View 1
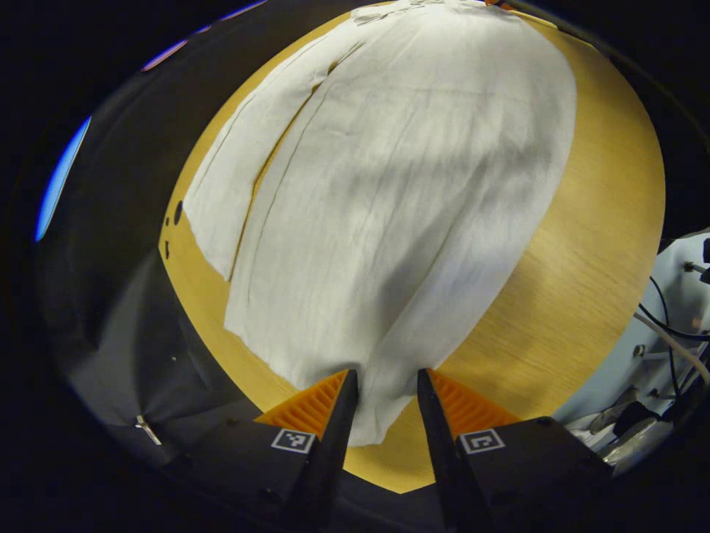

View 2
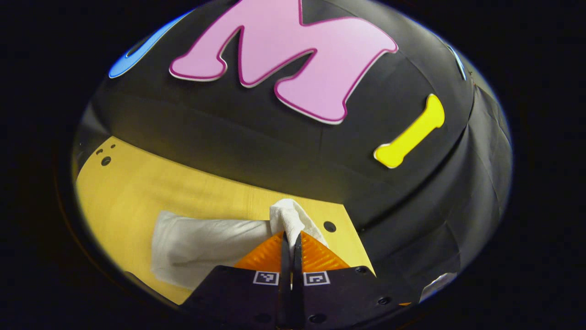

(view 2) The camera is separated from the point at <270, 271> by 6.6 cm.
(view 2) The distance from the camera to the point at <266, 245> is 10.2 cm.
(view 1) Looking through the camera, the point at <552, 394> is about 9.6 cm away.
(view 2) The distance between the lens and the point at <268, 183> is 45.1 cm.
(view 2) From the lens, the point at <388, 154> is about 37.5 cm away.
